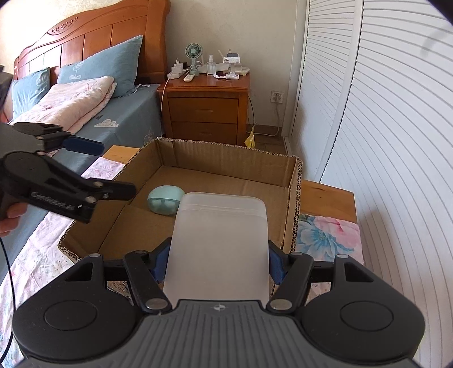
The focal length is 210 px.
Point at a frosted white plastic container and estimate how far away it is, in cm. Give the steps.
Pixel: (219, 249)
Opposite edges: (170, 250), (268, 248)
Size in the image = √((268 − 170)² + (250 − 248)²) = 98 px
Actual size ≈ 5.5 cm
Distance from the camera = focal length × actual size / size in the image = 210 × 5.5 / 98 = 11.8 cm
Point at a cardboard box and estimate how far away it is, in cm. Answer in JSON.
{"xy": [120, 228], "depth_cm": 28.7}
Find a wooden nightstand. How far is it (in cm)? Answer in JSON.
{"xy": [206, 109], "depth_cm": 104.6}
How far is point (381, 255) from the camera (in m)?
0.33
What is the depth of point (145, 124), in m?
0.97
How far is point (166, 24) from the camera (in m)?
0.99
